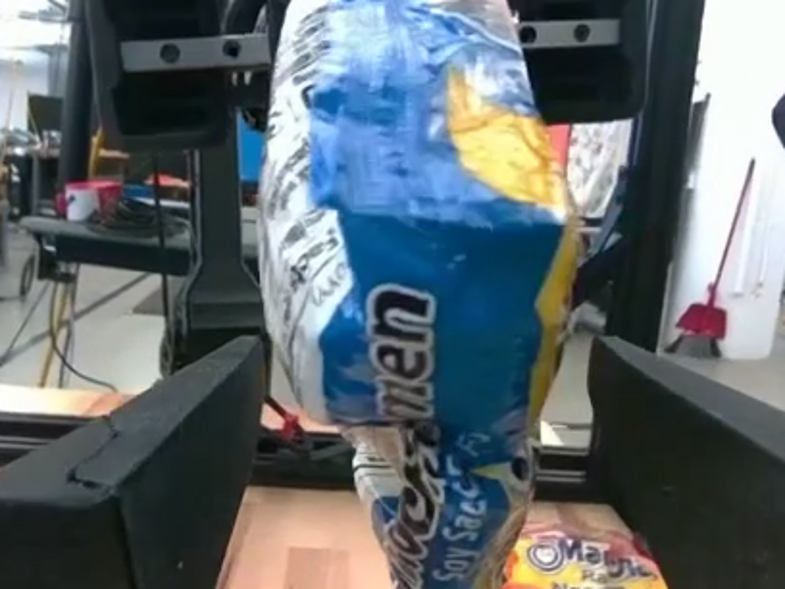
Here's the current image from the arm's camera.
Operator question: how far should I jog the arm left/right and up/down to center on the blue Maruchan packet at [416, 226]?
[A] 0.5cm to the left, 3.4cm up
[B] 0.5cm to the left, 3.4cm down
[A]
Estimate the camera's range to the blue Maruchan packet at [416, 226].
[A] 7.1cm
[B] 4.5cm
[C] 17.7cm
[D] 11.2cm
[A]
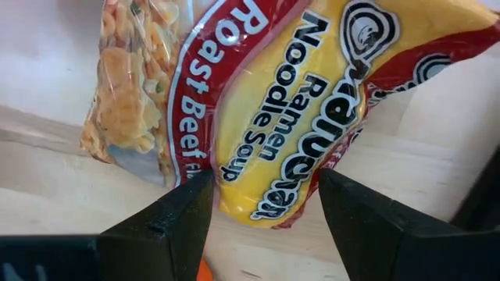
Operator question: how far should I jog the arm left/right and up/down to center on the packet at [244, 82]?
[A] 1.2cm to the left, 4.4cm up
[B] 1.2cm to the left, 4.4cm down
[A]
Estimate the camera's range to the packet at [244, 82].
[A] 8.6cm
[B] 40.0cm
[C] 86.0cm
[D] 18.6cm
[A]
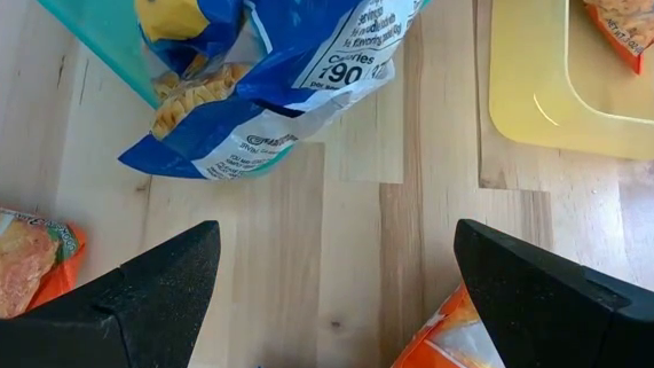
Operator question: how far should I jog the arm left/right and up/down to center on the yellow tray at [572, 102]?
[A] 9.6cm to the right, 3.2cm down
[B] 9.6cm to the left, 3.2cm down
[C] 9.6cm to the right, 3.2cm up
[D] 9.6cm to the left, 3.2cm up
[C]
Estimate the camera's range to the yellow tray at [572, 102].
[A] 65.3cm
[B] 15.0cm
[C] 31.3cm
[B]
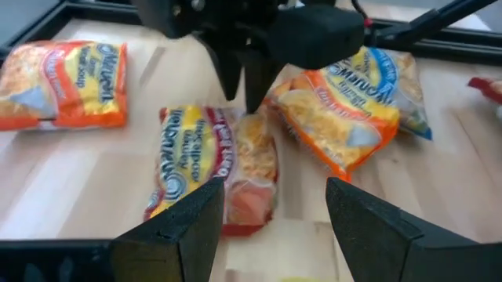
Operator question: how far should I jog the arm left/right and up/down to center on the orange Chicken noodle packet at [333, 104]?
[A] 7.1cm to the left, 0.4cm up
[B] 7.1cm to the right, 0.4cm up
[B]
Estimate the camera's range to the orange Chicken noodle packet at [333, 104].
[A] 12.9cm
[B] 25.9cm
[B]
